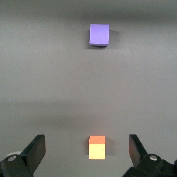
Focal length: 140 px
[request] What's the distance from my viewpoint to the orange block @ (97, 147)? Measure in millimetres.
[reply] 521 millimetres
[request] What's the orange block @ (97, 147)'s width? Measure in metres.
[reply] 0.062 metres
